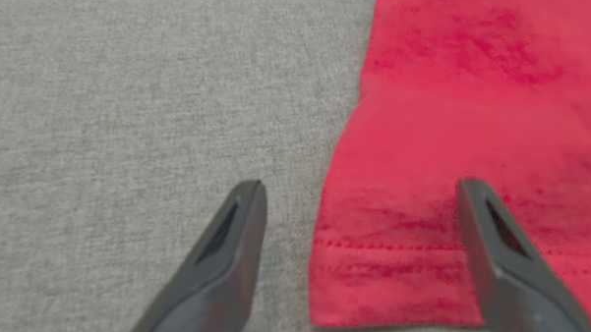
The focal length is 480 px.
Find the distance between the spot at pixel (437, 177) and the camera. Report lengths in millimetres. 112mm
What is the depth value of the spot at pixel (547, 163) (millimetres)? 112mm
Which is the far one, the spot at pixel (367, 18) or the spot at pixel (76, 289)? the spot at pixel (367, 18)
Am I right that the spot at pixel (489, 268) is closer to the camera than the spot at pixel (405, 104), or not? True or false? true
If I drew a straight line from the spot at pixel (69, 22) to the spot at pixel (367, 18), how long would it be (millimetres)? 110mm
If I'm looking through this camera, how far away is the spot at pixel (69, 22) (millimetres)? 187mm
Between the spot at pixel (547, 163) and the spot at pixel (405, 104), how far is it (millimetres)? 42mm
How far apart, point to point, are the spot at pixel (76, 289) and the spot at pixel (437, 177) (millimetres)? 87mm
